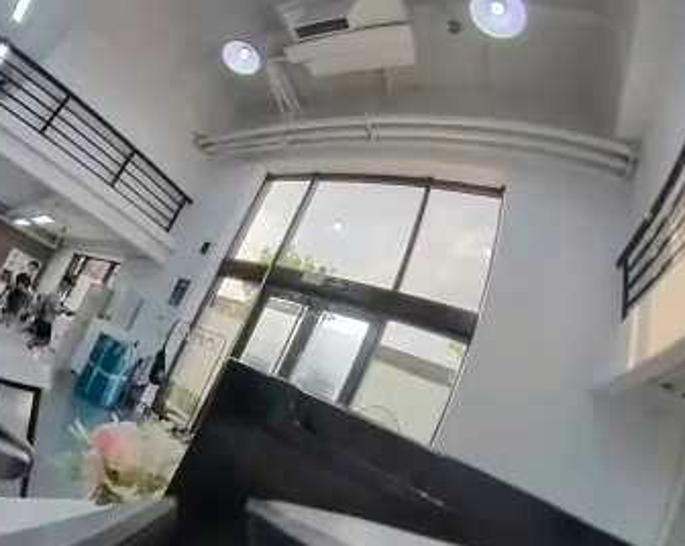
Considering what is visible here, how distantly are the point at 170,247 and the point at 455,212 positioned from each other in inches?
165.43

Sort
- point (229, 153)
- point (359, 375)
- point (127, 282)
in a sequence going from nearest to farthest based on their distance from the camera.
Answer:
point (359, 375), point (127, 282), point (229, 153)

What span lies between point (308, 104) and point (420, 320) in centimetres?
398.3

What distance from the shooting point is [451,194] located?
169.68 inches

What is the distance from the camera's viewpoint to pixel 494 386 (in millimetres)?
2785

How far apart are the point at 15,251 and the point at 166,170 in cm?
409.5

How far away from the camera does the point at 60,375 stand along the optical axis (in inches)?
112.25

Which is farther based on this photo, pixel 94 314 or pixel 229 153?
pixel 229 153

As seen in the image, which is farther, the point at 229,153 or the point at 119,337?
the point at 229,153

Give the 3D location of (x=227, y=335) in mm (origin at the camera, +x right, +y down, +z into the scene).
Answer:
(-1528, 819, 3938)

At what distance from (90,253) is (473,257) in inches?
256.14

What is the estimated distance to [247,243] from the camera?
15.623ft

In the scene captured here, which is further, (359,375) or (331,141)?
(331,141)

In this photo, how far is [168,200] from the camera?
15.660 feet

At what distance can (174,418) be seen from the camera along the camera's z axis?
339.1 cm

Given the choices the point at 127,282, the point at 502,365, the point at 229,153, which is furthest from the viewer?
the point at 229,153

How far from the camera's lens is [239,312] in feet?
13.439

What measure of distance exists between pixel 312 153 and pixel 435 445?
13.757ft

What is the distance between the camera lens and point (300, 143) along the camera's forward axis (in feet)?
15.936

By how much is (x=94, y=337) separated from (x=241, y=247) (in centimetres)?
277.2

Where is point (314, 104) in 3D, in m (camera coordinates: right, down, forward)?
(-0.295, -2.809, 5.193)

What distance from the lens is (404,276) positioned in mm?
3840

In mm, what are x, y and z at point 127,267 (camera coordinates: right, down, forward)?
(-3925, -279, 4886)
